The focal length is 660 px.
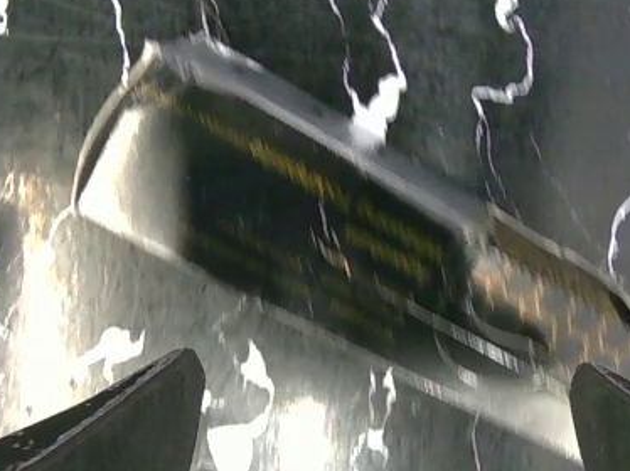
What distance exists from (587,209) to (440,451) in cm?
9.1

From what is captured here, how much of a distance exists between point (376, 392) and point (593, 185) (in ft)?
0.306

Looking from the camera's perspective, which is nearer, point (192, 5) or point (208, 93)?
point (208, 93)

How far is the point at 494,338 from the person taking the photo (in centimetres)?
15.7

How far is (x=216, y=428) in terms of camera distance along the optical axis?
206 mm

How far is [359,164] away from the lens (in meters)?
0.144

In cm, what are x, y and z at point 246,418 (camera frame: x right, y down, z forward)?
(-2.1, 5.7, 20.6)

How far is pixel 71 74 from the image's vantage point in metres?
0.187

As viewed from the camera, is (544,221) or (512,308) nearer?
(512,308)

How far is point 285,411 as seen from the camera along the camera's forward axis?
206mm

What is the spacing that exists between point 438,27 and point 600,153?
62 millimetres

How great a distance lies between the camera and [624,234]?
199 millimetres

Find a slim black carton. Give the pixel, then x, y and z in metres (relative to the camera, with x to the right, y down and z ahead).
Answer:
(347, 243), at (0.008, 0.002, 0.147)

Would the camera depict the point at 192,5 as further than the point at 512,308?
Yes

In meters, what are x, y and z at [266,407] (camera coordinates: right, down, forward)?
(-0.015, 0.054, 0.205)

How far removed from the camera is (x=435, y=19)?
186mm

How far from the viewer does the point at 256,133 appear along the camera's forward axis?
14.2cm

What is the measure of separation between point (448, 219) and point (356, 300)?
2.8 cm
